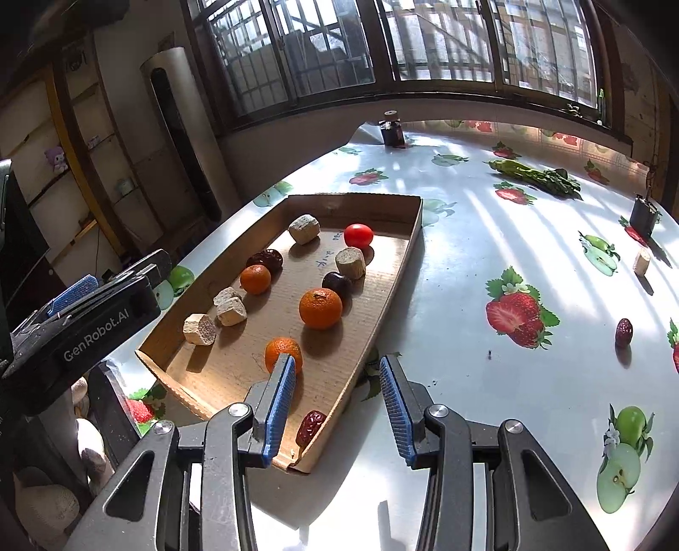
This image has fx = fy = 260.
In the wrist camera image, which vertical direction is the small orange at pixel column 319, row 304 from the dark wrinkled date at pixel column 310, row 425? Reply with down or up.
up
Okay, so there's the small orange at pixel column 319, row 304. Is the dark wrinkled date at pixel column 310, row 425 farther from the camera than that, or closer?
closer
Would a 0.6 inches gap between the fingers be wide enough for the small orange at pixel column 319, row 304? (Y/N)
N
